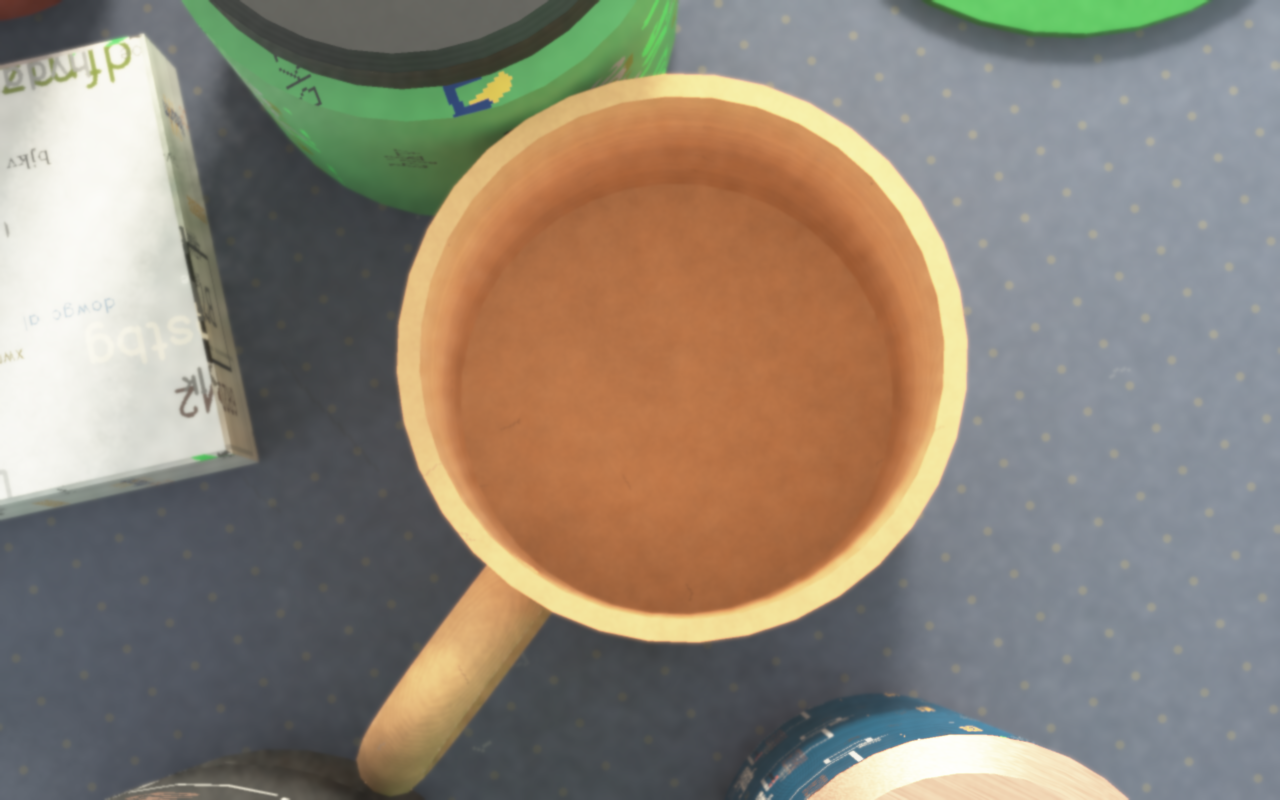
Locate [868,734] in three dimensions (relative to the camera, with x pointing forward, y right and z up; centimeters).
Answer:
(34.1, 2.9, -4.2)

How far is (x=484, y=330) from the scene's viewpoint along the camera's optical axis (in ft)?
1.445

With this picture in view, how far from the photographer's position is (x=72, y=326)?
41.5cm

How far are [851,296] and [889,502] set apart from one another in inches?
2.63

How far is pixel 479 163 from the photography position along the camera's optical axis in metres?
0.363

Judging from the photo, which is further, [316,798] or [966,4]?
[966,4]

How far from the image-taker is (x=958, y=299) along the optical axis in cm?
36.2

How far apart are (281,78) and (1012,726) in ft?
0.554

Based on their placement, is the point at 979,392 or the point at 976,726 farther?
the point at 979,392

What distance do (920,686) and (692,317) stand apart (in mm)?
70

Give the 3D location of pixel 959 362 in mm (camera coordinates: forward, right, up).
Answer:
(361, 43, 5)

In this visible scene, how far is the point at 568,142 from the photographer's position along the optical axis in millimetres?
378

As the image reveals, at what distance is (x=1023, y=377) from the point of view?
0.444 meters

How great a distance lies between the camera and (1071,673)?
17.33 inches

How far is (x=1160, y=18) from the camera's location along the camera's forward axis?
44.4 cm

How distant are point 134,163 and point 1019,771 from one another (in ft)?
0.594

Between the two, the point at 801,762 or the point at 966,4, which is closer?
the point at 801,762
